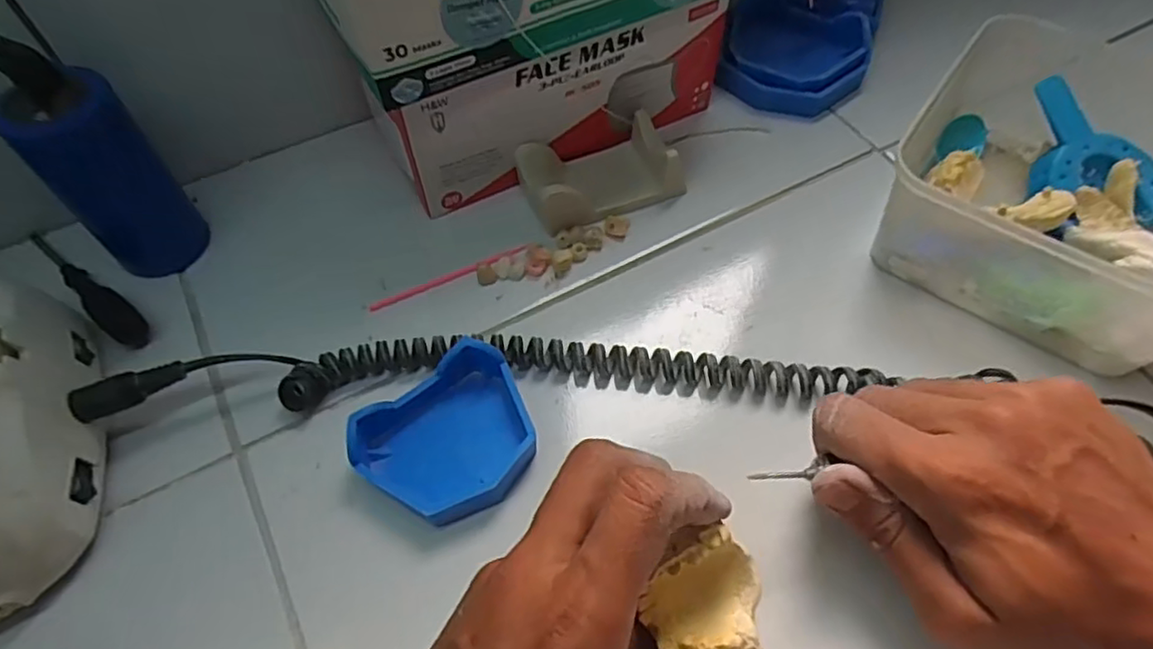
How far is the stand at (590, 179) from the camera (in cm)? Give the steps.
Edge pixels: (525, 195), (675, 149)
Physical size ≈ 9.1 cm
Size in pixels = √((675 − 525)² + (195 − 149)²) = 157 px
Focal length ≈ 660 px
Distance = focal length × physical size ÷ size in pixels = 660 × 9.1 ÷ 157 = 38.3 cm
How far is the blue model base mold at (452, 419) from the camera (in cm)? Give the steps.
Edge pixels: (354, 470), (508, 365)
Physical size ≈ 8.6 cm
Size in pixels = √((508 − 354)² + (470 − 365)²) = 186 px
Distance = focal length × physical size ÷ size in pixels = 660 × 8.6 ÷ 186 = 30.5 cm
